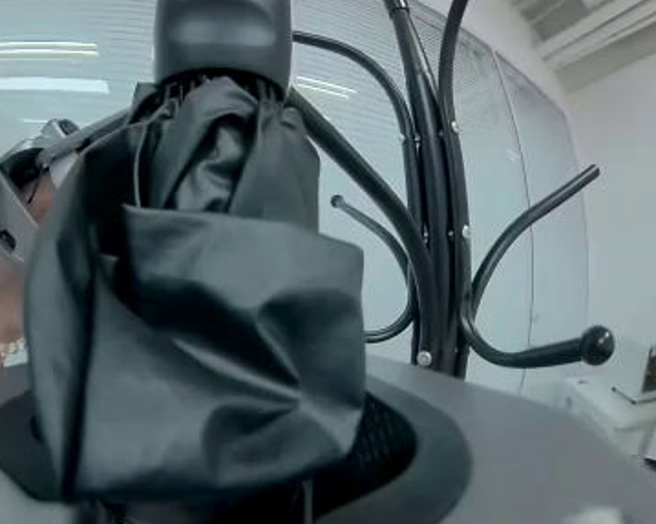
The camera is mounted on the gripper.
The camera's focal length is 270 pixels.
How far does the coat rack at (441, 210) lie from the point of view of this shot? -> The coat rack at (441, 210) appears at a camera distance of 26.1 cm.
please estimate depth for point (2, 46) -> Looking through the camera, point (2, 46) is about 20.8 cm away.
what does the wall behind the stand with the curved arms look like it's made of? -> glass panels
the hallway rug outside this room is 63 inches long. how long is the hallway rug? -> the hallway rug is 63 inches long.
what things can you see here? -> there's a gathered dark bag-like item, a black coat rack with curved hooks, a glass partition and a white wall.
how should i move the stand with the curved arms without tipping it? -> grip it by the central pole and keep it upright as you move it slowly.
